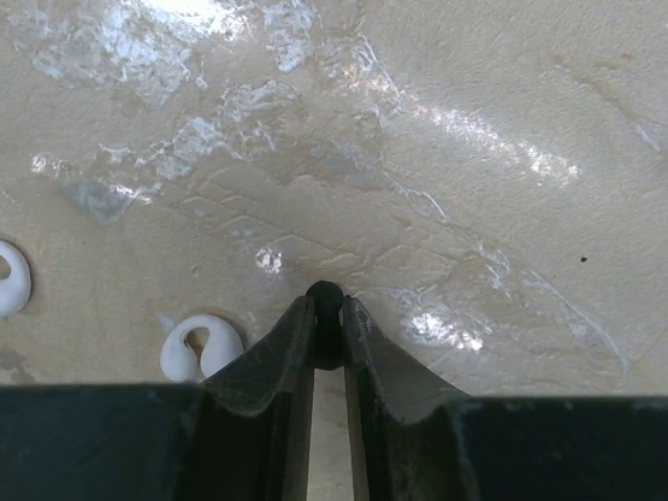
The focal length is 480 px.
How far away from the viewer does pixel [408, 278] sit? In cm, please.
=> 15.7 cm.
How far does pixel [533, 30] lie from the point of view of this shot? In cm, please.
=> That's 14.0 cm.
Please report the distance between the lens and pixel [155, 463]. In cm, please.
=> The depth is 3.1 cm.
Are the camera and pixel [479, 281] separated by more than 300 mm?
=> no
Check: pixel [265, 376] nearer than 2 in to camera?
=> no
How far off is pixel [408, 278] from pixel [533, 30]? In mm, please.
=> Around 85 mm, point to point.
